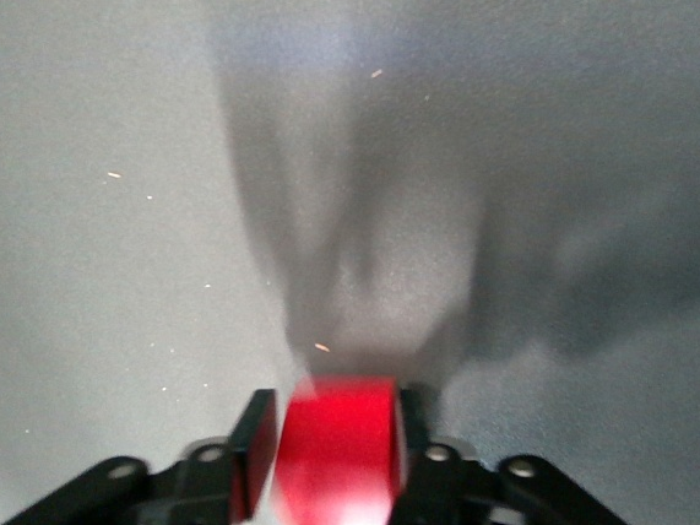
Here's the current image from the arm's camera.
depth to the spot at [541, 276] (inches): 5.0
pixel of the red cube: [337, 455]
